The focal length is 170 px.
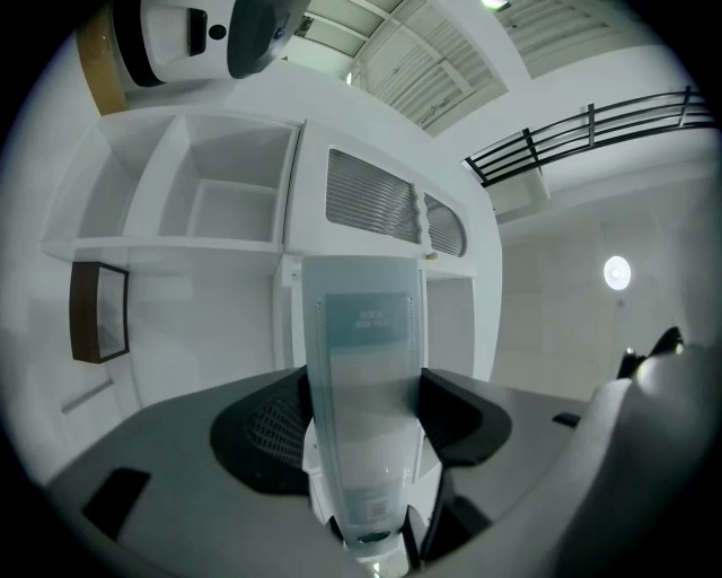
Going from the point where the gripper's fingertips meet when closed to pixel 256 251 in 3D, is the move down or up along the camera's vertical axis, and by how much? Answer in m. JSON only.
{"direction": "up", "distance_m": 0.106}

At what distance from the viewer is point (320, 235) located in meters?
0.263

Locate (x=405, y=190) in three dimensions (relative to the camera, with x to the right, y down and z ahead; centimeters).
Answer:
(11.5, -25.5, 40.6)

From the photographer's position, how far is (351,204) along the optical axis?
0.312m

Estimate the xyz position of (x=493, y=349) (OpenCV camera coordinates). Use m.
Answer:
(1.341, 0.639, 1.425)

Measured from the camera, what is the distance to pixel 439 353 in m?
0.671

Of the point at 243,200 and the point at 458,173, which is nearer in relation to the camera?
the point at 243,200

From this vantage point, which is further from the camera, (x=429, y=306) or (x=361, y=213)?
(x=429, y=306)

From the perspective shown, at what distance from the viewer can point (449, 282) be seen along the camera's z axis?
0.654 metres

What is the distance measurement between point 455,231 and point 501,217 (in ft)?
10.700

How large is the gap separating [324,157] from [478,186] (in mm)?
2282

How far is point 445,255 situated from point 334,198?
1.114 feet

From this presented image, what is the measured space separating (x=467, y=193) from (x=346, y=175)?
64.41 inches

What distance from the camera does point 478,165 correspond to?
158.4cm

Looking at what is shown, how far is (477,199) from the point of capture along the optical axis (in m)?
1.546

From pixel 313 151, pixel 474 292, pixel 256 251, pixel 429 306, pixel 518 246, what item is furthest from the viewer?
pixel 518 246

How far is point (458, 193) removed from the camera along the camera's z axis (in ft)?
4.058

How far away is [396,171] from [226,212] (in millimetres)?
478

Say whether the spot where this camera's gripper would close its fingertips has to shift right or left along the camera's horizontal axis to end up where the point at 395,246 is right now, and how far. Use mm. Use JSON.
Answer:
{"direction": "right", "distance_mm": 63}

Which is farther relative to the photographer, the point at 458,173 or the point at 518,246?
the point at 518,246

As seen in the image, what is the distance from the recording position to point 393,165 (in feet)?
1.257

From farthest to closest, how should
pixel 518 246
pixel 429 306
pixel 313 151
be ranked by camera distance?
pixel 518 246 → pixel 429 306 → pixel 313 151

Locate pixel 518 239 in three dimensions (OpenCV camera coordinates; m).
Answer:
(3.446, -1.037, 2.900)

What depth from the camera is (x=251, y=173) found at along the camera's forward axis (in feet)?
1.187

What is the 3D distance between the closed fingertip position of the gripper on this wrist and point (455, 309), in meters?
0.641

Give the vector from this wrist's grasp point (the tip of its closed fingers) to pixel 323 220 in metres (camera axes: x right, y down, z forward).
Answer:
(-0.072, -0.163, 0.157)

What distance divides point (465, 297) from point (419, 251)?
14.24 inches
